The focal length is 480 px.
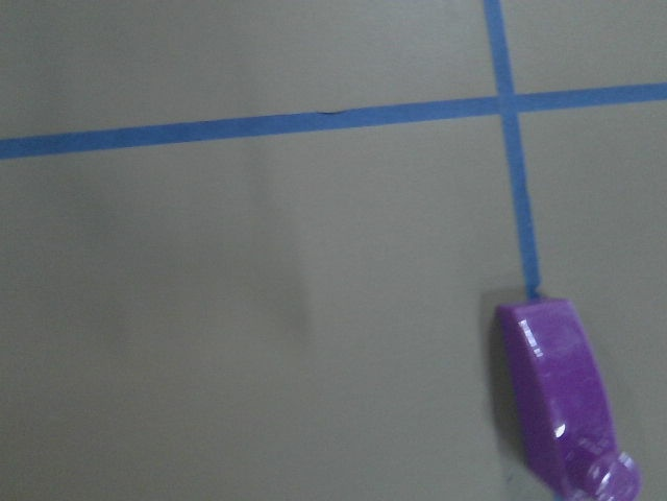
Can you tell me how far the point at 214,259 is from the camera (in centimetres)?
25.2

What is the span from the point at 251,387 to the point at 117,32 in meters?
0.195

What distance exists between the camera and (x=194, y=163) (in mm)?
251

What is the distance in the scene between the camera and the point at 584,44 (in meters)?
0.270

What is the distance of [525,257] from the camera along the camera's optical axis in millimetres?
267

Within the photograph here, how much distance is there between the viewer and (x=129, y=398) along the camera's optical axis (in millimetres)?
247

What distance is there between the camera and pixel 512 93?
0.876ft

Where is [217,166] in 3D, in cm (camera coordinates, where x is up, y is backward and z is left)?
(4.5, -25.3, 6.1)

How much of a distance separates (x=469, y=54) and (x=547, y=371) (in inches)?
6.71

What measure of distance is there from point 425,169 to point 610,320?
134mm

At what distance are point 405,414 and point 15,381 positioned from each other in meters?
0.201

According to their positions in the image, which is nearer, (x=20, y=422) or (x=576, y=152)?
(x=20, y=422)

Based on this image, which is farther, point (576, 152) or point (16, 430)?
point (576, 152)

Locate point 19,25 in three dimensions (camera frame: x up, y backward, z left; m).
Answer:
(0.115, -0.242, 0.158)

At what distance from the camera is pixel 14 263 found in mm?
242

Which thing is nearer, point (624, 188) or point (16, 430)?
point (16, 430)

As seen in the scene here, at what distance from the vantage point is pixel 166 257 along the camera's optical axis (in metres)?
0.249

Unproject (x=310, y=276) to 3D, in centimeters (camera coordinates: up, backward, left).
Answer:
(-1.2, -25.6, 1.3)

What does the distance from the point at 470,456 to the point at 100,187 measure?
0.790 feet

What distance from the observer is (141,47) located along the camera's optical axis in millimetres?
248

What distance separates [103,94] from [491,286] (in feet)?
0.743
